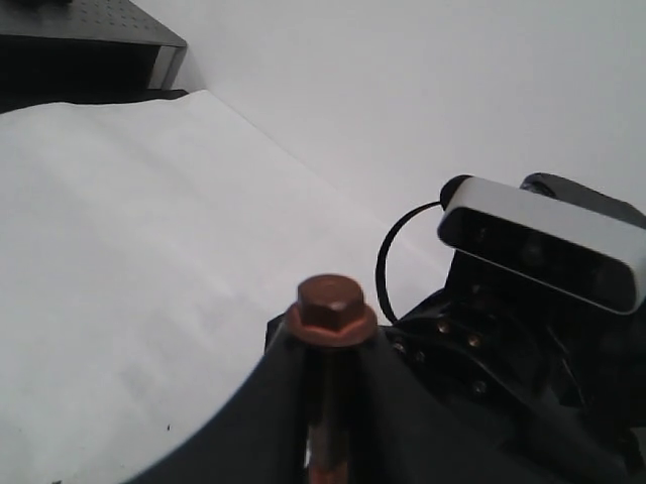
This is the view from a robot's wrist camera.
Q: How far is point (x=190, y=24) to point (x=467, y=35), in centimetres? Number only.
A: 43.1
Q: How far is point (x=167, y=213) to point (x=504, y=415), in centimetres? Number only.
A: 40.9
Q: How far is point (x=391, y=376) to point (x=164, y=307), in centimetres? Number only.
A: 34.9
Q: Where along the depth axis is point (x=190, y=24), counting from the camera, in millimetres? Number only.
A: 794
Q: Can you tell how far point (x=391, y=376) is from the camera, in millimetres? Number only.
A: 88
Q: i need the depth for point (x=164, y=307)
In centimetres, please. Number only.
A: 40.5
